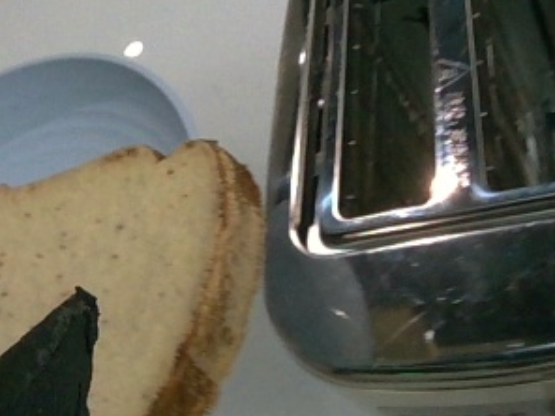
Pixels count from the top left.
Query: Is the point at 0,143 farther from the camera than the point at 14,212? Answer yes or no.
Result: yes
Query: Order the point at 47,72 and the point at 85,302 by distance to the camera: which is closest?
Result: the point at 85,302
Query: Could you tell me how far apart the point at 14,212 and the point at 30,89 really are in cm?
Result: 6.8 centimeters
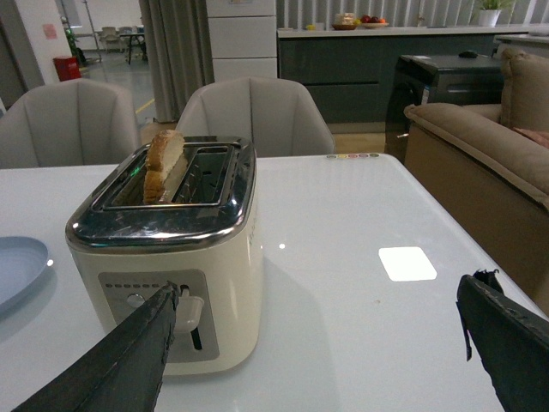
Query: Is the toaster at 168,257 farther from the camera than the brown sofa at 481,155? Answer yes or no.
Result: no
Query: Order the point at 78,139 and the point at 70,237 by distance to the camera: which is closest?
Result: the point at 70,237
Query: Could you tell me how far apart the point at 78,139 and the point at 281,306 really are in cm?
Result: 92.0 centimeters
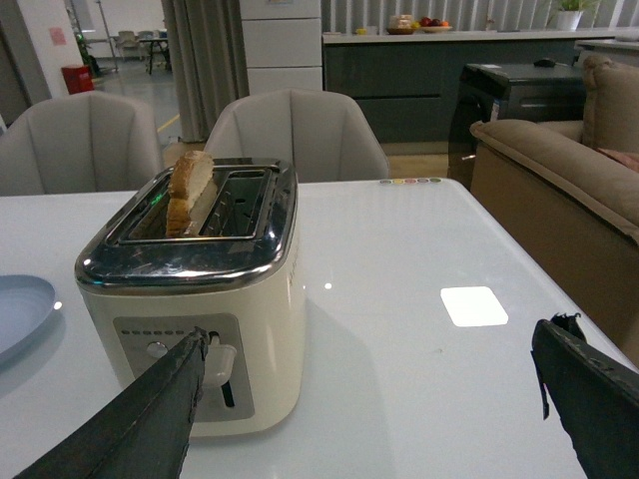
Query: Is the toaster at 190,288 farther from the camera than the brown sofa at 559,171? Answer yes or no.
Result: no
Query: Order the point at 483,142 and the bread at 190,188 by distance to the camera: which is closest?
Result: the bread at 190,188
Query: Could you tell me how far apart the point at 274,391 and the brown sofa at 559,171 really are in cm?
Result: 118.4 centimeters
